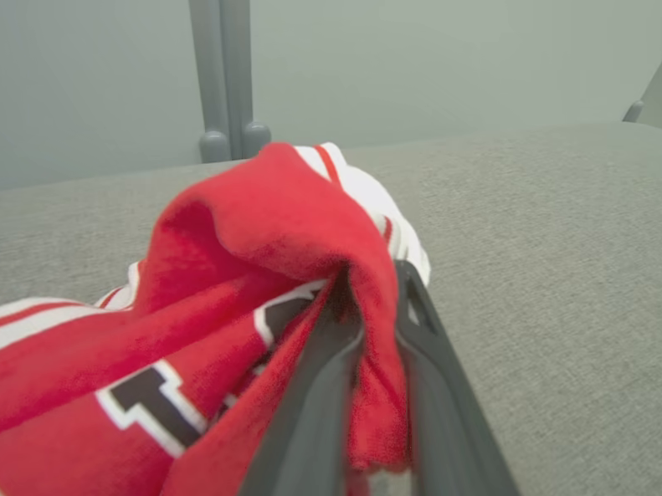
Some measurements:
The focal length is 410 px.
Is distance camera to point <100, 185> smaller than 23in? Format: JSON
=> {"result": true}
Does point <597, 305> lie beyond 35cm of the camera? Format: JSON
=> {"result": false}
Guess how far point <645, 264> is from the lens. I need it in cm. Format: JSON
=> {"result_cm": 24.3}
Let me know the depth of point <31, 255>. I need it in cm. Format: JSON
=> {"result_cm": 20.6}
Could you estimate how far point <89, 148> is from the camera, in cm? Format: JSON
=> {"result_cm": 53.6}
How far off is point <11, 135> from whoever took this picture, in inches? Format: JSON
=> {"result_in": 19.3}
